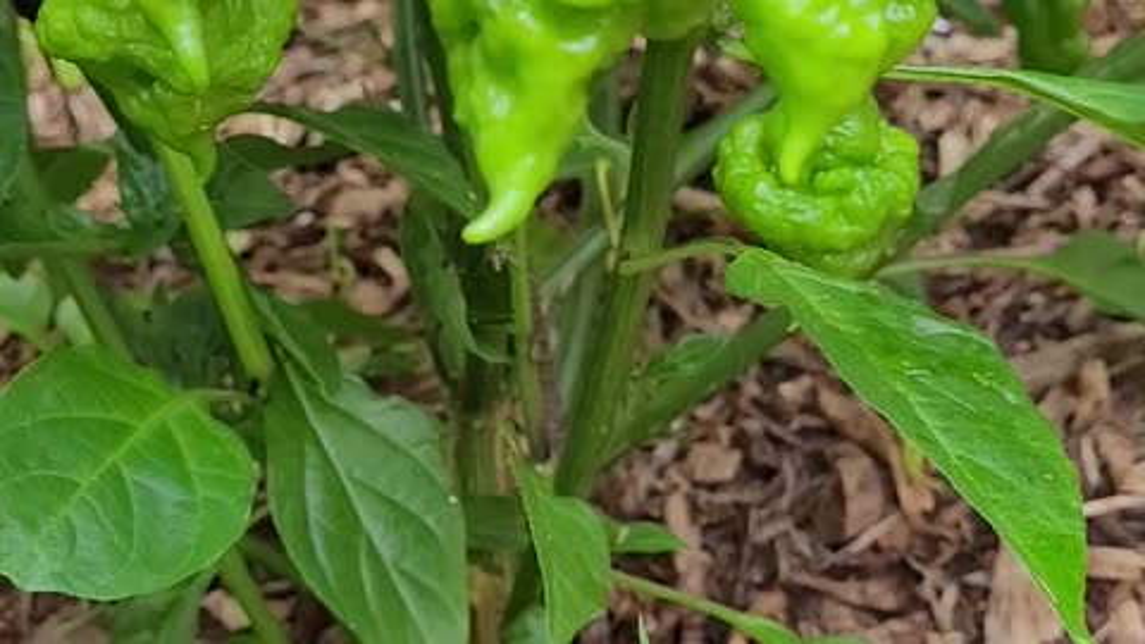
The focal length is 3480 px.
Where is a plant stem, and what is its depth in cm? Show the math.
Position in the image: (633, 244)
Edges: (576, 492), (685, 39)
Size in pixels = sqrt((685 - 576)**2 + (492 - 39)**2) = 466 px
Actual size ~ 10.1 cm
Depth = focal length * actual size / size in pixels = 3480 * 10.1 / 466 = 75.4 cm
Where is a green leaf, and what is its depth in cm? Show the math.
Position in the image: (392, 149)
Edges: (258, 106), (475, 194)
Size in pixels = sqrt((475 - 258)**2 + (194 - 106)**2) = 234 px
Actual size ~ 5.5 cm
Depth = focal length * actual size / size in pixels = 3480 * 5.5 / 234 = 81.8 cm
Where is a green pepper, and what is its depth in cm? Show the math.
Position in the image: (831, 192)
Edges: (716, 184), (912, 196)
Size in pixels = sqrt((912 - 716)**2 + (196 - 184)**2) = 196 px
Actual size ~ 3.8 cm
Depth = focal length * actual size / size in pixels = 3480 * 3.8 / 196 = 67.5 cm
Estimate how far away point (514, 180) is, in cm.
63.5
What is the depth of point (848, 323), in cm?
66.4
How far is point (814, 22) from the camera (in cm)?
61.8
